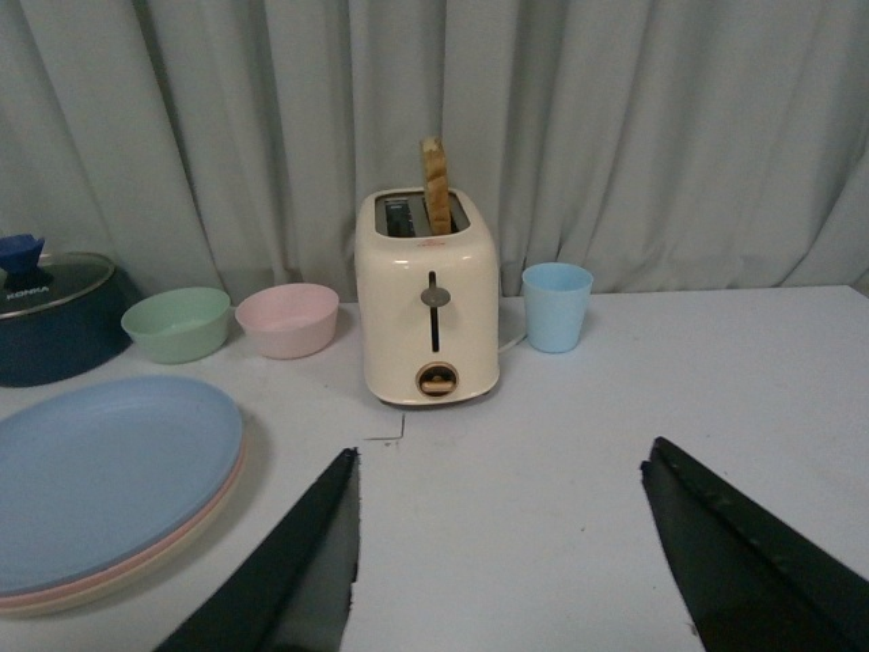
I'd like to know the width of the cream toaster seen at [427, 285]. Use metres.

approximately 0.124 m

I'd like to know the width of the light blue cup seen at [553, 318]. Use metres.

approximately 0.064 m

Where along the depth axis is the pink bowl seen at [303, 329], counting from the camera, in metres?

approximately 0.590 m

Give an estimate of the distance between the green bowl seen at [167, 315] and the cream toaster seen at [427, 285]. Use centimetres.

approximately 38.2 cm

